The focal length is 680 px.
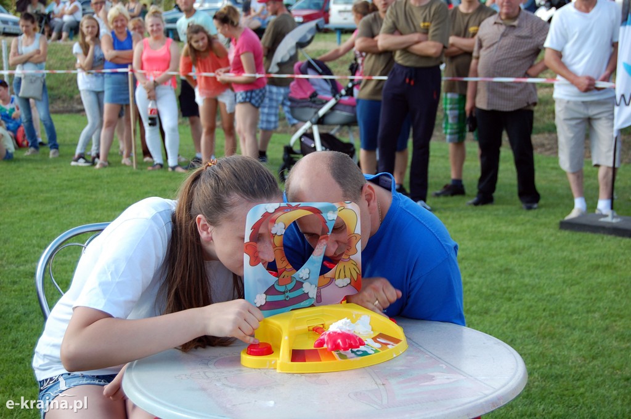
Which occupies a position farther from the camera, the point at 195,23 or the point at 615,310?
the point at 195,23

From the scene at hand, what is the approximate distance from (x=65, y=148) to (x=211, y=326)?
29.8 feet

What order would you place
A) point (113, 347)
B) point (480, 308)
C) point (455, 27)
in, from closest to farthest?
point (113, 347), point (480, 308), point (455, 27)

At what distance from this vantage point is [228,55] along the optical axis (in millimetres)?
7777

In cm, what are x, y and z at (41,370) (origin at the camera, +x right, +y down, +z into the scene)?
(-79, 46, 196)

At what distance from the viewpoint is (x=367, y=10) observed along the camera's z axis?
295 inches

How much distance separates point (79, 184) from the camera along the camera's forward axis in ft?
23.6

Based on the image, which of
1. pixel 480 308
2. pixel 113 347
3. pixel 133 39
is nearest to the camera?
pixel 113 347

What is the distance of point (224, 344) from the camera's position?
177cm

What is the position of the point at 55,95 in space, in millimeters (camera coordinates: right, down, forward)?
(-6008, -2645, 15719)

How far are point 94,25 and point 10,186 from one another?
265 centimetres

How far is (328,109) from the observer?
7.54 metres

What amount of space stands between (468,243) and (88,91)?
220 inches

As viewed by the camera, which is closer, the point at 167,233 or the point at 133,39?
the point at 167,233

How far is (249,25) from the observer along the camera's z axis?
428 inches

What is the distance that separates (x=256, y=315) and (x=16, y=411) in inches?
63.7

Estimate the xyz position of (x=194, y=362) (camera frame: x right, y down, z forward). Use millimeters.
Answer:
(-288, 365, 1622)

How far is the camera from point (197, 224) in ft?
5.99

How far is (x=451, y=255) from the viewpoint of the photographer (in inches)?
77.9

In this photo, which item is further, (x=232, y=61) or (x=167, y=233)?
(x=232, y=61)

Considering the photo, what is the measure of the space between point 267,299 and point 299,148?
25.7 feet

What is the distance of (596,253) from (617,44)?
76.3 inches

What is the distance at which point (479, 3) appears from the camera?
23.4 ft
